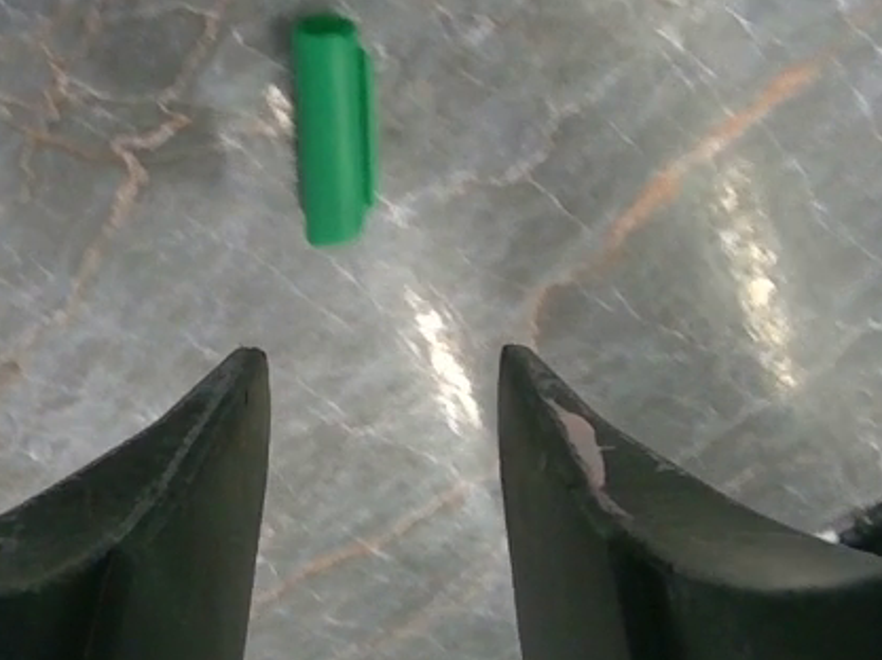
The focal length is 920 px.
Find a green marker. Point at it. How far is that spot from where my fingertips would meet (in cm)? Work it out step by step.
Where the fingertips would meet: at (380, 367), depth ≈ 14.9 cm
Green marker: at (337, 117), depth ≈ 16.3 cm
Ahead = object depth − fingertip depth = 16.3 − 14.9 = 1.4 cm
Right of the fingertips ≈ -0.8 cm
Down from the fingertips ≈ -4.3 cm
Straight-line distance = √(ahead² + right² + down²) = √(1.4² + (-0.8)² + (-4.3)²) = 4.6 cm
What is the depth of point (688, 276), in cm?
21.3
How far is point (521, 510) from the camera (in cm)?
10.8
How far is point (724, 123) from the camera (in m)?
0.190
